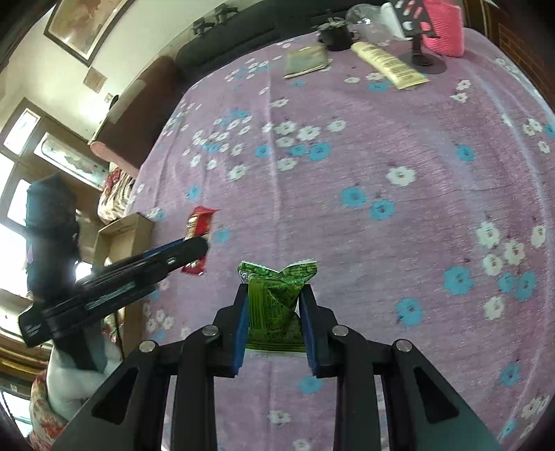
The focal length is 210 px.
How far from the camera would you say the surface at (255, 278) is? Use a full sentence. Measured from the camera, the surface at (255, 278) is 4.5 inches away.
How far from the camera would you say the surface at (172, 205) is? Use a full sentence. Measured from the camera, the surface at (172, 205) is 12.4 inches away.
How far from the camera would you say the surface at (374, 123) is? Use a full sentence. Measured from the camera, the surface at (374, 123) is 7.4 inches away.
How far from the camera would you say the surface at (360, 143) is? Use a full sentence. Measured from the camera, the surface at (360, 143) is 7.5 inches away.
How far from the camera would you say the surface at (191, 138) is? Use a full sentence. Measured from the camera, the surface at (191, 138) is 14.5 inches away.
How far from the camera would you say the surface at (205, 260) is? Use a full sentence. Measured from the camera, the surface at (205, 260) is 9.4 inches away.
